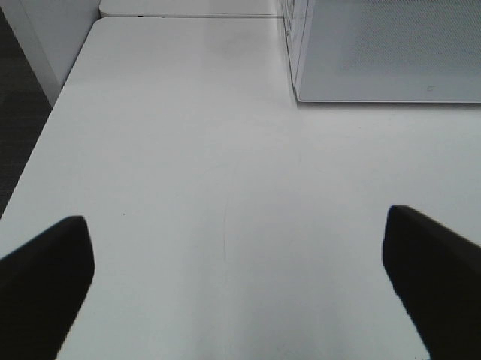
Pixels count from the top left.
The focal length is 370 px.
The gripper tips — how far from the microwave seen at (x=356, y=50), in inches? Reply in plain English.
From the end effector fingertips to the microwave seen at (x=356, y=50) it is 16.5 inches.

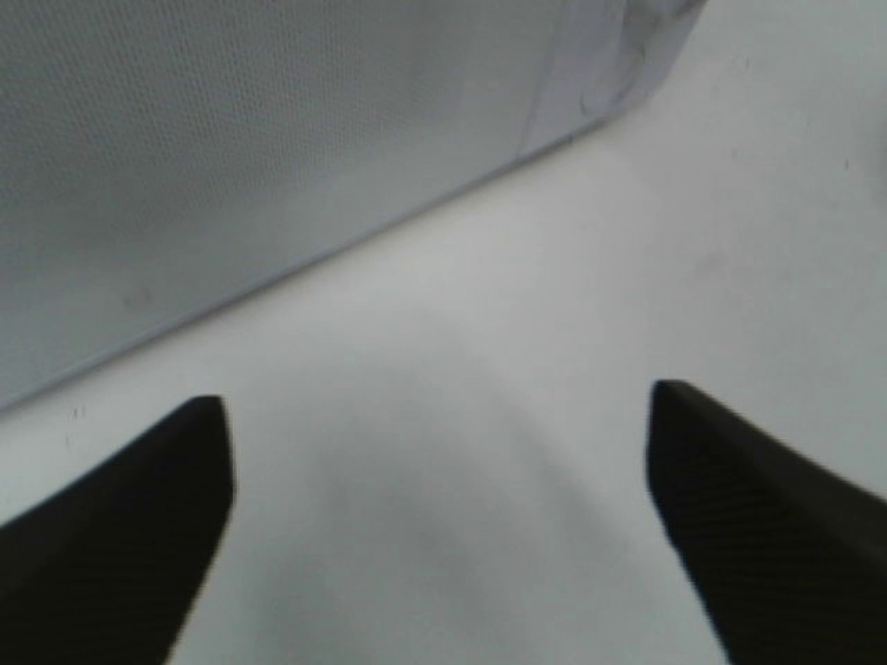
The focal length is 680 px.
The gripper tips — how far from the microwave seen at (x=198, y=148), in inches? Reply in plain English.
From the end effector fingertips to the microwave seen at (x=198, y=148) it is 5.6 inches.

